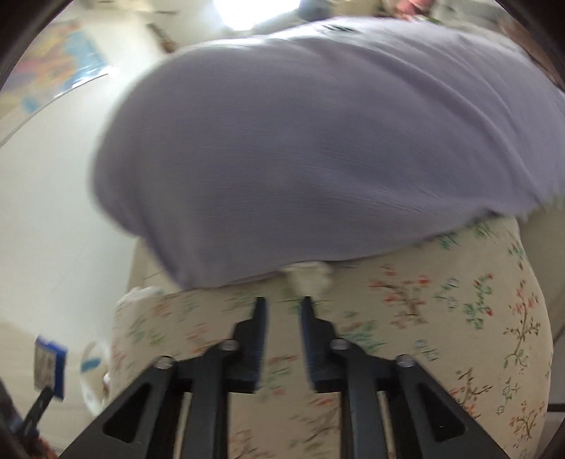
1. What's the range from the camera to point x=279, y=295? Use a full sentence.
Seen from the camera, point x=279, y=295 lies at a depth of 20.1 cm.
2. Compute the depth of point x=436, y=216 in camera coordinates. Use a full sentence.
From where the picture was taken, point x=436, y=216 is about 13.9 cm away.
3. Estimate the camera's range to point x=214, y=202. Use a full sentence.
Seen from the camera, point x=214, y=202 lies at a depth of 15.0 cm.
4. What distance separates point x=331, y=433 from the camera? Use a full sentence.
The depth of point x=331, y=433 is 12.5 cm.
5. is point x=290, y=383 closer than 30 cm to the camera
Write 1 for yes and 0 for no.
1
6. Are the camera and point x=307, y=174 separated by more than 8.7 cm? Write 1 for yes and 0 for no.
1
